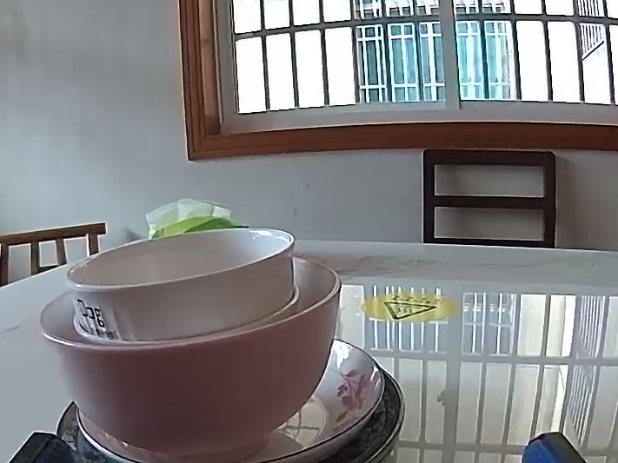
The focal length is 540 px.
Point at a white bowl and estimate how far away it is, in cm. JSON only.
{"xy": [186, 285], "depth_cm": 20.9}
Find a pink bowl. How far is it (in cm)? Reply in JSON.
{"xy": [220, 391], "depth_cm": 20.0}
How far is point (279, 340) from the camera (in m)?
0.205
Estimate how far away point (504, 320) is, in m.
0.477
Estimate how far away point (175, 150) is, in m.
1.552
